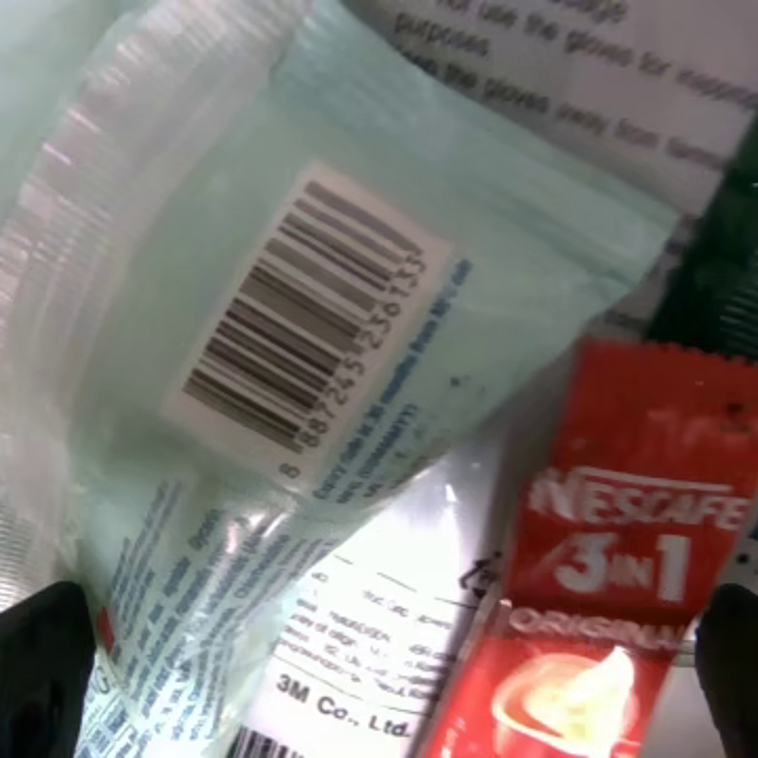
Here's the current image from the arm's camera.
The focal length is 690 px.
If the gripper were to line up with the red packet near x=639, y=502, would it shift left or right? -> Right
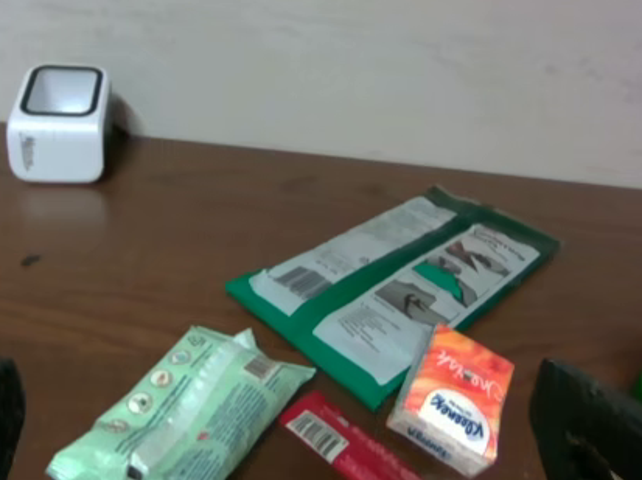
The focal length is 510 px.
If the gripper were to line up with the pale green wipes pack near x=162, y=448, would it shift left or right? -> Left
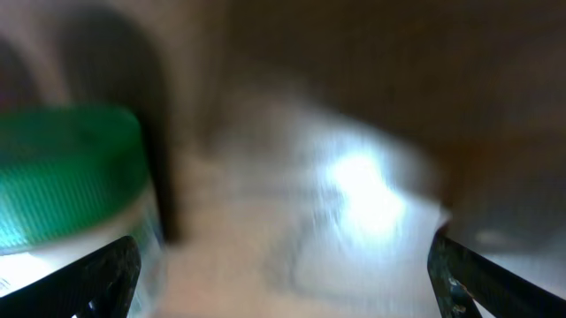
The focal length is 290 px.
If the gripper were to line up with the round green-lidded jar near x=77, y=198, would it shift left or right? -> Left
